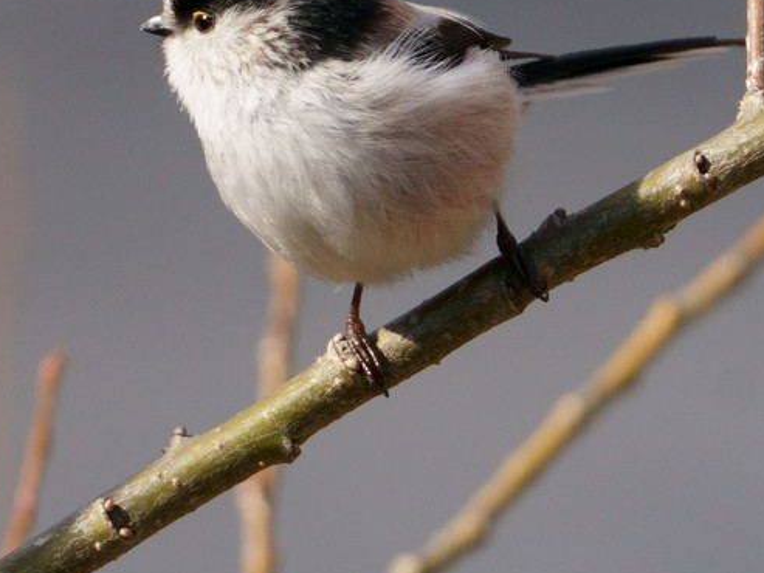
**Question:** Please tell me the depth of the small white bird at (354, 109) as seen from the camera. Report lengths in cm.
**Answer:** It's 36.7 cm away.

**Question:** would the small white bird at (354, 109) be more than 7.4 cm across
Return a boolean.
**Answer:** false

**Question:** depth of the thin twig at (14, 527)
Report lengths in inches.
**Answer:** Close to 12.4 in.

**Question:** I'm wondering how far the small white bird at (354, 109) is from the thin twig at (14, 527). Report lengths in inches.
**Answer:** Roughly 3.7 in.

